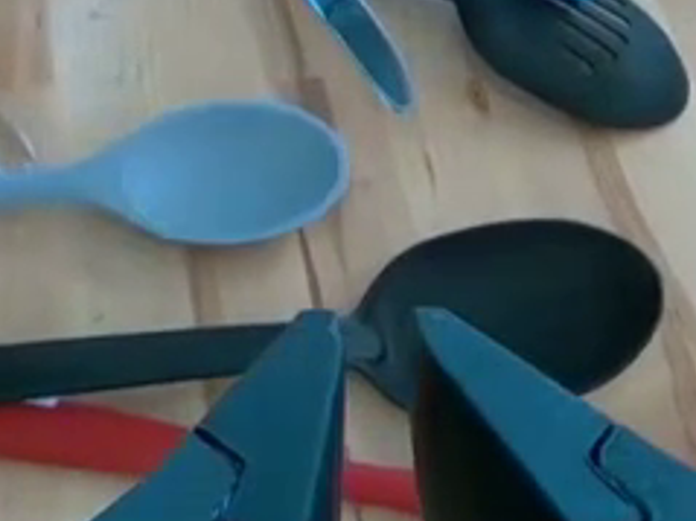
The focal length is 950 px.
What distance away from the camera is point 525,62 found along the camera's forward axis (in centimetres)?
37.4

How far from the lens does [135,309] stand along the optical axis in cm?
34.4

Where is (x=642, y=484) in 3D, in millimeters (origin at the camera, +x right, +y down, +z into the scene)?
(21, 16, 69)

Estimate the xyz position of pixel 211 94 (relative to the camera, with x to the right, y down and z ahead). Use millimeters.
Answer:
(-56, -68, 384)

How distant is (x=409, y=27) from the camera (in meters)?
0.403

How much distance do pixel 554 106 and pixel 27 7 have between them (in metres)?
0.227

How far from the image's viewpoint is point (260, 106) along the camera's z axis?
36.2cm

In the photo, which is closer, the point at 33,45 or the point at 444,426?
the point at 444,426

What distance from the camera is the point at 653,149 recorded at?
0.384m

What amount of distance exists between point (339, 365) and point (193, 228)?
10.07 inches

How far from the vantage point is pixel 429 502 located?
0.329ft

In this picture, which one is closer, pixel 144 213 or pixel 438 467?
pixel 438 467

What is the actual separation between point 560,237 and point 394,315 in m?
0.064

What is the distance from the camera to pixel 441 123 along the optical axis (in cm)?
38.4

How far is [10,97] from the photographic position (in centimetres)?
37.8

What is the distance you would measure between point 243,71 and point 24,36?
0.311 ft

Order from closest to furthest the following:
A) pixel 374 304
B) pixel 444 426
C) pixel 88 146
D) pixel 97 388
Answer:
pixel 444 426
pixel 97 388
pixel 374 304
pixel 88 146

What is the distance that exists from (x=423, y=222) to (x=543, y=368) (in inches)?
3.00

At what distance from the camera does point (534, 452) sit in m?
0.074

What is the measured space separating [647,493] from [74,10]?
378 millimetres

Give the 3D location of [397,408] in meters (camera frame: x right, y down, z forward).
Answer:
(0.017, 0.051, 0.334)

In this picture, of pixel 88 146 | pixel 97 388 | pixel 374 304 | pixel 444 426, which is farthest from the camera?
pixel 88 146

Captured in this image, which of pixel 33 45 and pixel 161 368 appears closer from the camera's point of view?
pixel 161 368
